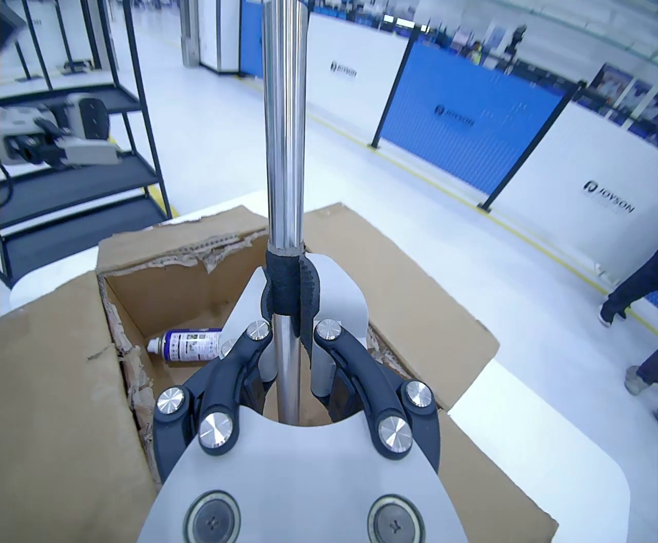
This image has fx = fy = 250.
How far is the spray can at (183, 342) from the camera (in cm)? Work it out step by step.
Physical size ≈ 4.2 cm
Edges: (183, 329), (183, 362)
Size in pixels = 362 - 329 = 33 px
Depth = focal length * physical size / size in pixels = 250 * 4.2 / 33 = 31.8 cm
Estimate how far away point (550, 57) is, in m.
2.24
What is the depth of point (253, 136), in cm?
251.8
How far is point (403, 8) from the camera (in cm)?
283.9
